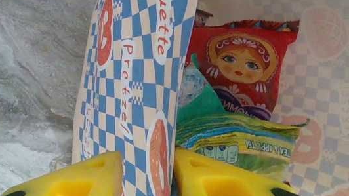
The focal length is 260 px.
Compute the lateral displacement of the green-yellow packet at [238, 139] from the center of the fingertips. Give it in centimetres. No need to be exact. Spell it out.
Six centimetres to the right.
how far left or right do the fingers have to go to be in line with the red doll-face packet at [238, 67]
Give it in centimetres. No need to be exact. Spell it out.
Nine centimetres to the right.
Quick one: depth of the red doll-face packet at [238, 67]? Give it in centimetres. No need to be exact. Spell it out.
Twenty-four centimetres.
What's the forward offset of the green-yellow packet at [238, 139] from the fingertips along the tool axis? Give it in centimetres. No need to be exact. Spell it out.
Seven centimetres.
